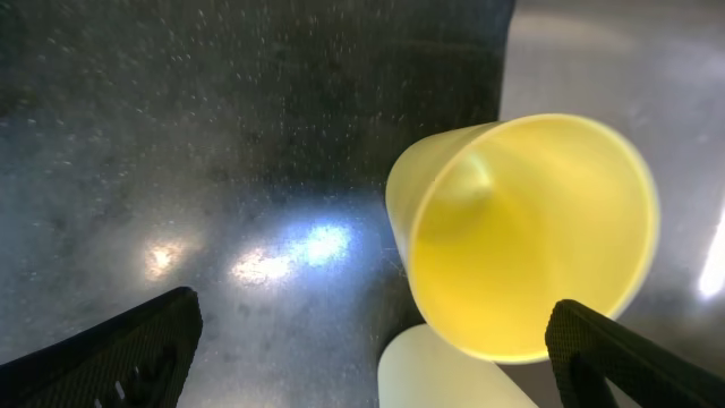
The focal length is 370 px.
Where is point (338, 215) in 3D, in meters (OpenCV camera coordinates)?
(-0.008, 0.005, 0.180)

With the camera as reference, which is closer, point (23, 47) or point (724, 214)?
point (23, 47)

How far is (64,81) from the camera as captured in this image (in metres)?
0.148

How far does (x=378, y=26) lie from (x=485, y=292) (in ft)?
0.401

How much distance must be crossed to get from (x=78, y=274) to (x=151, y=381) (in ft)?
0.361

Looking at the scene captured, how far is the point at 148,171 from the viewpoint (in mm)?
161

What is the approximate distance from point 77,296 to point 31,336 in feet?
0.092

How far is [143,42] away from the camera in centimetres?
15.0

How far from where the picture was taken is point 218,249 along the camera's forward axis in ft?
0.569

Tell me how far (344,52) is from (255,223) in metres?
0.088

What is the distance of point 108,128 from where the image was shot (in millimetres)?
155

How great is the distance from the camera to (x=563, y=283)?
127mm

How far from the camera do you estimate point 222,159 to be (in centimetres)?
16.5

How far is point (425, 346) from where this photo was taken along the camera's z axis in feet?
0.586

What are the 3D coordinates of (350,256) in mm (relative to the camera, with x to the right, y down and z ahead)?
(-2, 26, 185)

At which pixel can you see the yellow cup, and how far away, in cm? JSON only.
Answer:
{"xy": [521, 231], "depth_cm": 15.1}

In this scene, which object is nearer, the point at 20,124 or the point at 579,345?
the point at 579,345

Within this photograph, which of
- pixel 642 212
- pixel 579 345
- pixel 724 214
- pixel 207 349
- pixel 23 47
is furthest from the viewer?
pixel 724 214
